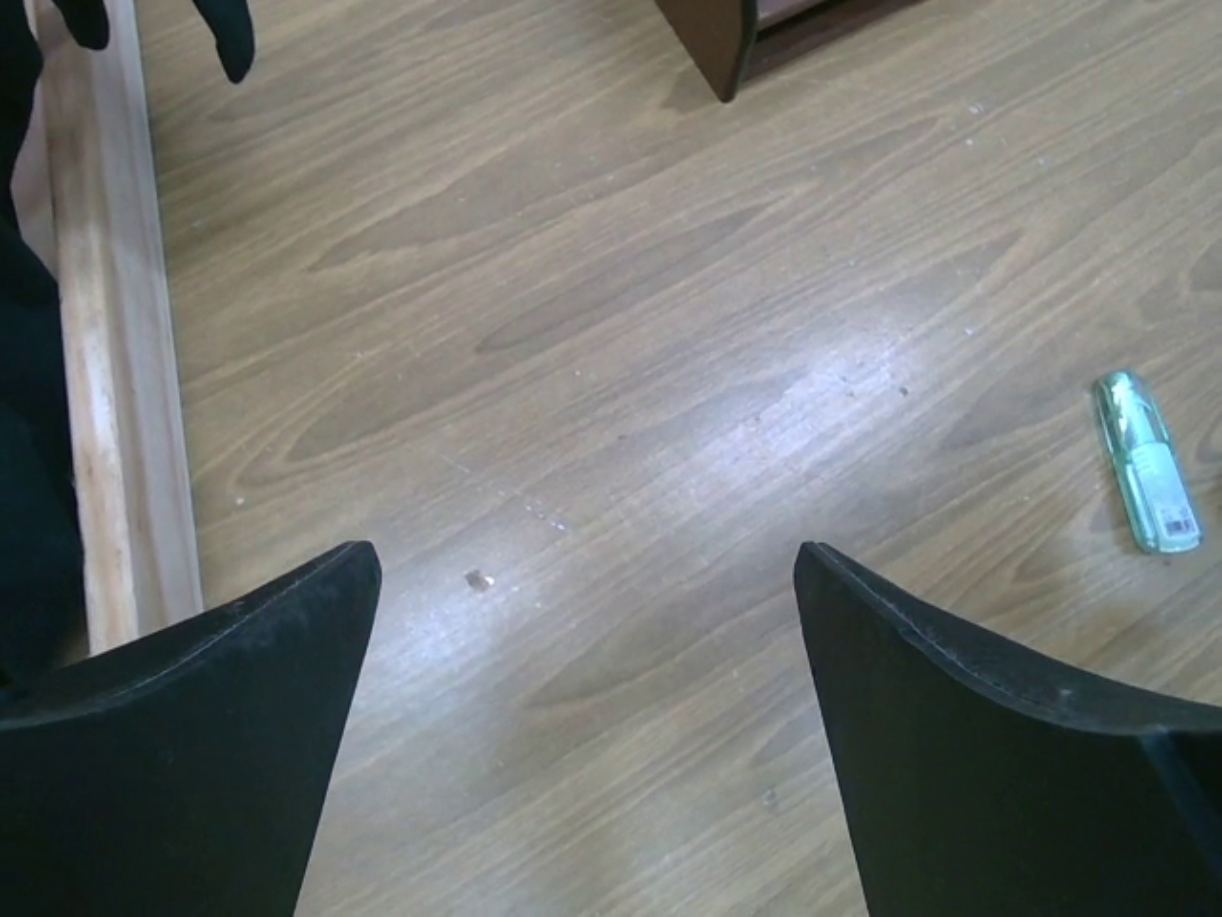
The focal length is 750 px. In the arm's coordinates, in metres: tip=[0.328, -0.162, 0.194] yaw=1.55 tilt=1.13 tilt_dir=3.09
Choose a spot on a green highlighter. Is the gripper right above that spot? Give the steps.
Green highlighter: pixel (1165, 524)
Going straight down, the gripper lands at: (579, 616)
Gap right in the picture ≈ 0.257 m
Gap up in the picture ≈ 0.038 m
Picture right, in the arm's axes = (cos(yaw), sin(yaw)) = (cos(1.55), sin(1.55)) = (0.021, 1.000)
Picture up, in the arm's axes = (-sin(yaw), cos(yaw)) = (-1.000, 0.021)
Move = gap right × picture right + gap up × picture up = 0.257 × (0.021, 1.000) + 0.038 × (-1.000, 0.021) = (-0.033, 0.258) m
Goal = tip + move = (0.328, -0.162) + (-0.033, 0.258) = (0.295, 0.096) m
Distance to move = √((-0.033)² + 0.258²) = 0.260 m
Lined up (within 0.02 m)? 0.260 ≥ 0.02, so no
